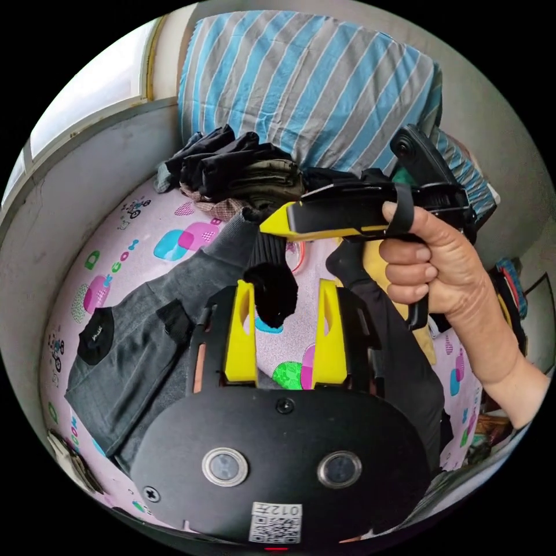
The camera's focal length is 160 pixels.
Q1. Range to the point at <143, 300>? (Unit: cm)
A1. 32.7

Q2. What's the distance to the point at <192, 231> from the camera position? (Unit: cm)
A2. 47.7

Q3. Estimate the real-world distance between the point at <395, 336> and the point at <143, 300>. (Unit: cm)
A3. 61.6

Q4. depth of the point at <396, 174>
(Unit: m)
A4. 0.546

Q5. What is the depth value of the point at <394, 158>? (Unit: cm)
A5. 48.8

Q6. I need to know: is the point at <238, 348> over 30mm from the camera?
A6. yes

